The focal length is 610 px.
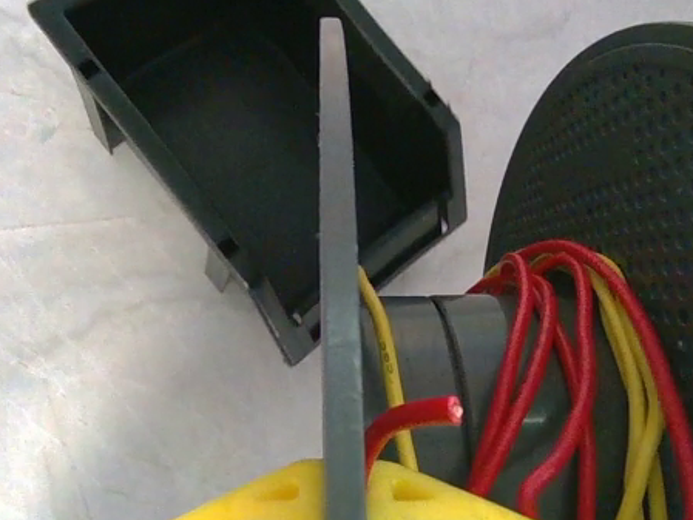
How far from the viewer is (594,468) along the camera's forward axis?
11.7 cm

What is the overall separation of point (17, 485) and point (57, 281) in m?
0.095

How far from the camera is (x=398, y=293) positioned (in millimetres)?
339

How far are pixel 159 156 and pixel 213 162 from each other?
0.275 feet

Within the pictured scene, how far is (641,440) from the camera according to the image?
11.3 cm

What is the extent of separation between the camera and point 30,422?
10.89 inches

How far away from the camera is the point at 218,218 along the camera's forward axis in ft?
0.776

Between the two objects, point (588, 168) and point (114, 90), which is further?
point (114, 90)

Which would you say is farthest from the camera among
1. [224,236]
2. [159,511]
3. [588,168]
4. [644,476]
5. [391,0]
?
[391,0]

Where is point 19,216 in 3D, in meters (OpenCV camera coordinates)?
(-0.159, -0.021, 0.292)

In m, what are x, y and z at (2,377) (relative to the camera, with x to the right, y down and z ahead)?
(-0.160, 0.054, 0.277)

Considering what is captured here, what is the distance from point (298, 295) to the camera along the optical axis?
31.6cm

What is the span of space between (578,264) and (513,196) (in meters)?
0.058

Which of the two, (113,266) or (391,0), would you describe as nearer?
(113,266)

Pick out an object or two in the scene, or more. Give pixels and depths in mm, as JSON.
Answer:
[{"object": "black open box", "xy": [210, 96], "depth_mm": 325}]

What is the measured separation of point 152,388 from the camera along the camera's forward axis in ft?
0.961

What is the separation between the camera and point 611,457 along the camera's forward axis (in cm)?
11.9

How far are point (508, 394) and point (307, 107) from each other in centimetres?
25.2
